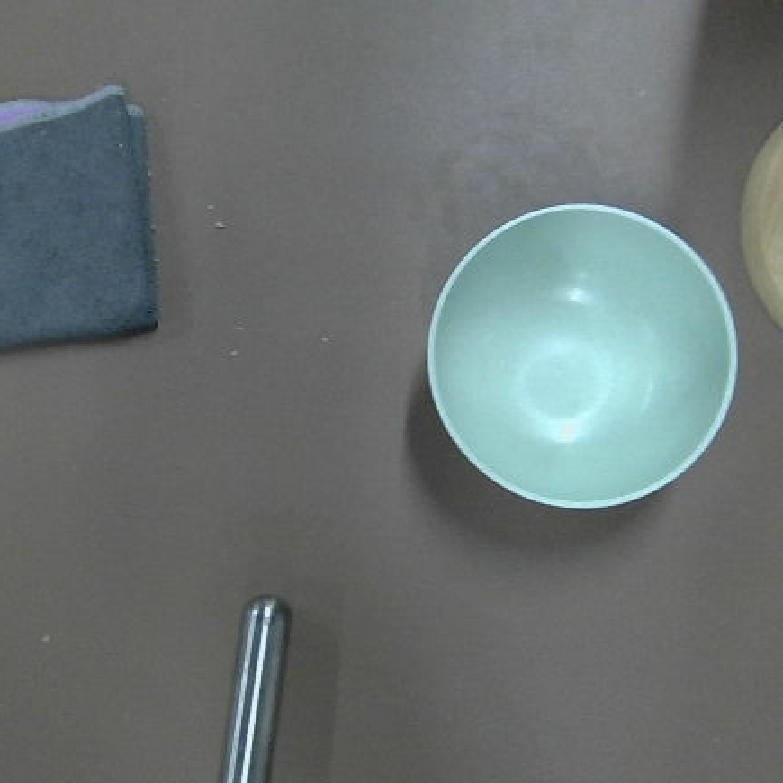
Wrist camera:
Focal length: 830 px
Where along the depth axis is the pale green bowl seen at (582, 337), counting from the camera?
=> Around 408mm.
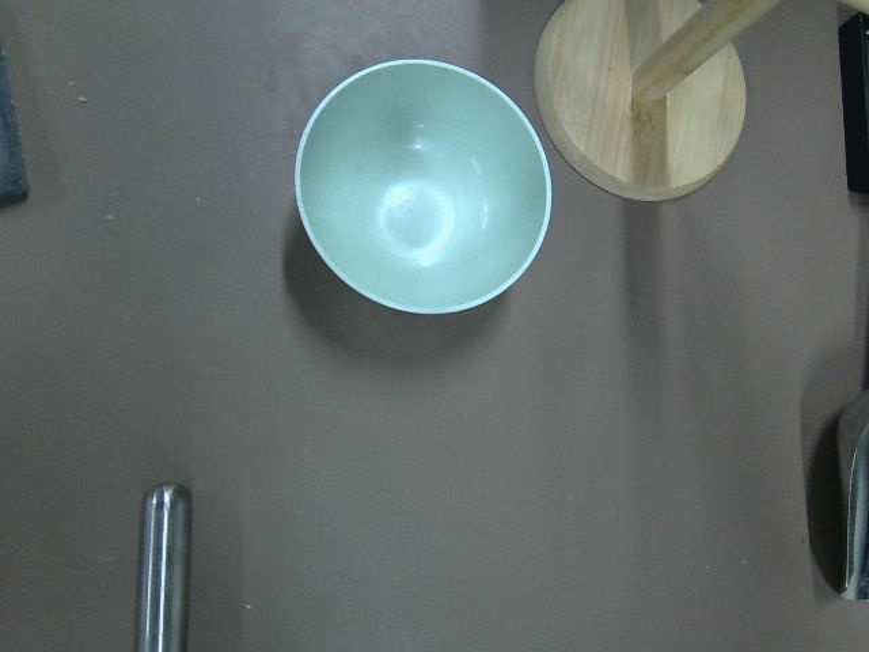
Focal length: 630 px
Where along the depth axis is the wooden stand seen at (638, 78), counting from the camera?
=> Around 398mm.
